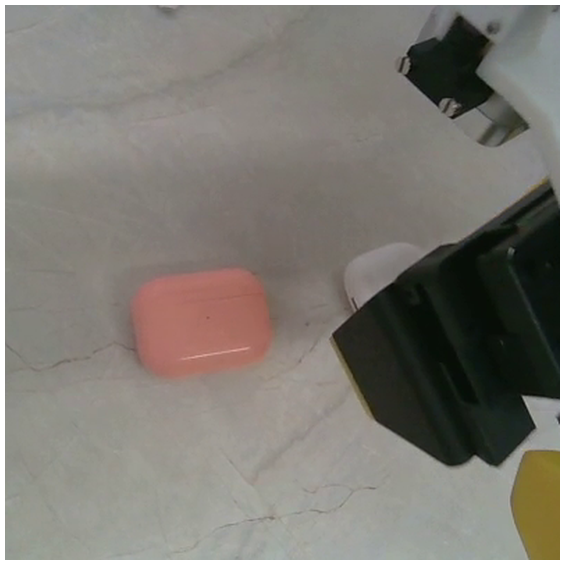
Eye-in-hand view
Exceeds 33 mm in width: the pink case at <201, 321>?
Yes

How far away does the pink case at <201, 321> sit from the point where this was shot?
Around 231 mm

